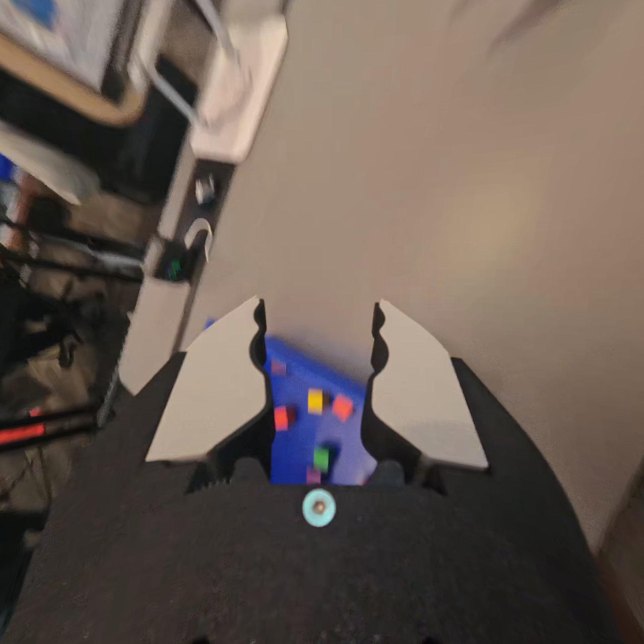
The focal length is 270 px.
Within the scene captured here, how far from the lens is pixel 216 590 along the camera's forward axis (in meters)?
0.040

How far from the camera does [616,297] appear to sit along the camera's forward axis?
8.93 inches

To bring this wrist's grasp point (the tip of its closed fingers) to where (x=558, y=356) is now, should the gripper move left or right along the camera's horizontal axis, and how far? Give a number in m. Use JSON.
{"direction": "right", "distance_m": 0.214}

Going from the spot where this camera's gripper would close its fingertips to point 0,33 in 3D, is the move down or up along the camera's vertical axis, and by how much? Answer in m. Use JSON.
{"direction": "up", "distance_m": 0.270}

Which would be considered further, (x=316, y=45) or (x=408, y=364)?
(x=316, y=45)

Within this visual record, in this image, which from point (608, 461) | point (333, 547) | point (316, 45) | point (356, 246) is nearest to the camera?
point (333, 547)

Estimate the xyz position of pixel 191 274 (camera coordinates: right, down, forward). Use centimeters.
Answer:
(-24.3, -8.8, 50.3)

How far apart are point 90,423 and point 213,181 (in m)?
2.397

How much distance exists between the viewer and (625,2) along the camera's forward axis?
0.237 m

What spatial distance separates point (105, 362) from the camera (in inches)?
83.74

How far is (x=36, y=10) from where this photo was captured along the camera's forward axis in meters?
0.270

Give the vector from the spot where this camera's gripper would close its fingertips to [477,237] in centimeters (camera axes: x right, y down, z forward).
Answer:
(16.2, -7.8, 13.6)

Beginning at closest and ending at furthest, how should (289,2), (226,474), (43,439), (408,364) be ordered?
(226,474) → (408,364) → (289,2) → (43,439)

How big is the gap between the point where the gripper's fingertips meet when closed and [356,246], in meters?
0.224

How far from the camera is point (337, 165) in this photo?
36.8 centimetres

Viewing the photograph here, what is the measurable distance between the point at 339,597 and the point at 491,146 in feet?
1.212

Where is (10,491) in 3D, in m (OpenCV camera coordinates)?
(-3.427, 1.869, 2.973)

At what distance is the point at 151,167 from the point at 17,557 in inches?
82.76

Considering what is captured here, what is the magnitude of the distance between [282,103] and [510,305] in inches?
17.33

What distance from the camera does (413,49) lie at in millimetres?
328

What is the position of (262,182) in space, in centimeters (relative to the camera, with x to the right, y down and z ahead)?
(-9.5, -22.3, 43.2)

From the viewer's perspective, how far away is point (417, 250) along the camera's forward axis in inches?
12.15

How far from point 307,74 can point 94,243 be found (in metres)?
1.205

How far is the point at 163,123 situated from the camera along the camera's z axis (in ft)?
3.488

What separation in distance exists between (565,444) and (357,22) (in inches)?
22.01

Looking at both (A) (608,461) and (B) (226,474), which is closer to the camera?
(B) (226,474)

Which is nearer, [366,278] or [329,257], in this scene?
[366,278]
